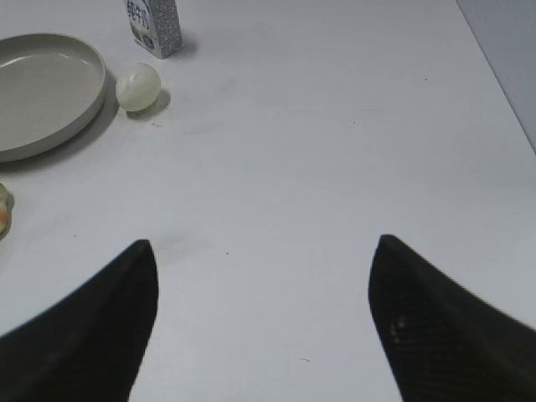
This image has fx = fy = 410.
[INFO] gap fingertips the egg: 38.2cm
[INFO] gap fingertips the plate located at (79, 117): 39.4cm
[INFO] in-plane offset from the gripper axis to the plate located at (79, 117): left: 19.3cm; down: 4.4cm
